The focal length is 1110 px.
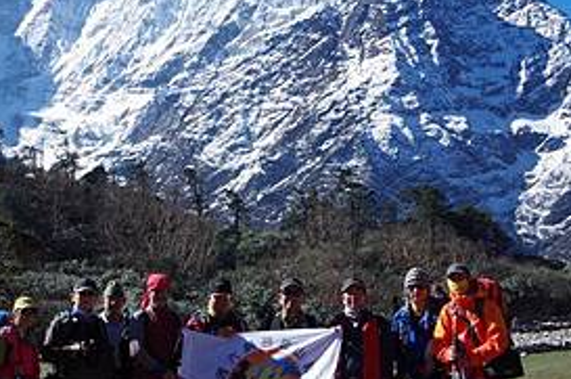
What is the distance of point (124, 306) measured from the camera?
10046 millimetres

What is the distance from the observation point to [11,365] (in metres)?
8.93

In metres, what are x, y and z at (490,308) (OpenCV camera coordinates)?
(1.58, 0.92, 8.67)

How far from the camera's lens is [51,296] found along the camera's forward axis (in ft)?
172

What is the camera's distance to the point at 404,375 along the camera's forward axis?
9.16 m

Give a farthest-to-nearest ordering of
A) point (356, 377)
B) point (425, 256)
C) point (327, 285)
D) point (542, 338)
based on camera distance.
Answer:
point (425, 256) > point (327, 285) > point (542, 338) > point (356, 377)

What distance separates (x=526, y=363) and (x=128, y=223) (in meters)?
44.6

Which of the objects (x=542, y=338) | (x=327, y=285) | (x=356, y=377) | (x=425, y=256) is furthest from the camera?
(x=425, y=256)

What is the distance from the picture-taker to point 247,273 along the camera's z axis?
70.3 metres

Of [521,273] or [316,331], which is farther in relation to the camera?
[521,273]

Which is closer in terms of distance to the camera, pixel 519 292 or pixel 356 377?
pixel 356 377

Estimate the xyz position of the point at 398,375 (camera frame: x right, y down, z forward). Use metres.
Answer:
(0.93, 1.53, 9.18)

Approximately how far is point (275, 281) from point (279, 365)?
56792 millimetres

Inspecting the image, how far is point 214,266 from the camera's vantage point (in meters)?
76.3

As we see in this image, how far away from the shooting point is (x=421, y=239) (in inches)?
3055

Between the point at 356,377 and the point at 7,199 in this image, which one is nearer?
the point at 356,377

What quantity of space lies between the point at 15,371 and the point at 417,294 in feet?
11.1

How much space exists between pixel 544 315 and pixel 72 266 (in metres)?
31.1

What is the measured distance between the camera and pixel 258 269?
73.4 m

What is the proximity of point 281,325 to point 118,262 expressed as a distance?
6372 centimetres

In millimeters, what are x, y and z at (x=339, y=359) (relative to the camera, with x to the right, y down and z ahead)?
(449, 1405, 9236)

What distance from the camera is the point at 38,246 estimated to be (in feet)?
236

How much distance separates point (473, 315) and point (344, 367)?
3.89 ft
